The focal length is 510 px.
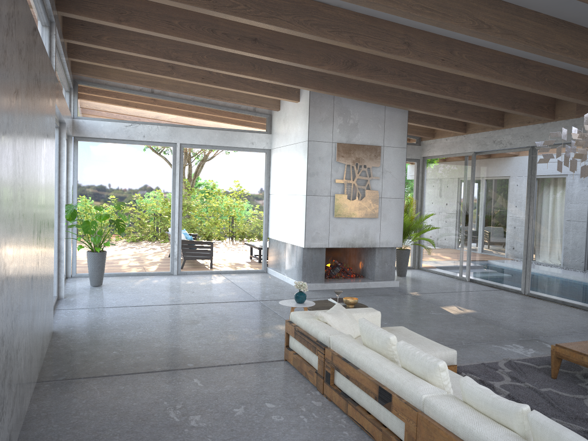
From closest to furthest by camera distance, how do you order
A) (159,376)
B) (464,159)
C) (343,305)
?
(159,376)
(343,305)
(464,159)

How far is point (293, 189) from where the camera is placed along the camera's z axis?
9.67 m

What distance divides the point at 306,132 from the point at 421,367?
20.6 feet

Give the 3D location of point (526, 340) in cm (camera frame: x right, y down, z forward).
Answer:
(288, 149, 630)

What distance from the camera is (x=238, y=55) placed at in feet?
25.9

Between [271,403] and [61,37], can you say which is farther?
[61,37]

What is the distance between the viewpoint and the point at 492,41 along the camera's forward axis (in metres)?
5.41

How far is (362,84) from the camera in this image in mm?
8667

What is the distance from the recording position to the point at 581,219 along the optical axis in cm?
838

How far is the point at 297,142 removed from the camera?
954 cm

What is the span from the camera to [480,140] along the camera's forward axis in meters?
10.4

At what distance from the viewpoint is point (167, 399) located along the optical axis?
13.6ft

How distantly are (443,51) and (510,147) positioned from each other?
398 cm

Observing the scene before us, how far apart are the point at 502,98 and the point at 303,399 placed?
627 centimetres

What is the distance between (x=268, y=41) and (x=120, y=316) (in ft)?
13.8

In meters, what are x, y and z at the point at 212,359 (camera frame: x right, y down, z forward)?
(-0.83, 1.42, 5.19)

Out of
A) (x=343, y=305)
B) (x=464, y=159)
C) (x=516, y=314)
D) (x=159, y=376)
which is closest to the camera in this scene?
(x=159, y=376)

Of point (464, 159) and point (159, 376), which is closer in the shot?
point (159, 376)

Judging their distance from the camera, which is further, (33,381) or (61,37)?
(61,37)

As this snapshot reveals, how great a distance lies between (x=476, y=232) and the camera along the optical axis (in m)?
10.7

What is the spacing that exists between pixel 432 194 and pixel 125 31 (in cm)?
768

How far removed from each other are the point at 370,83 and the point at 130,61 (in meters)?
4.01

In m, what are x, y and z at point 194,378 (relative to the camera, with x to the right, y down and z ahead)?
(-0.91, 1.44, 4.65)
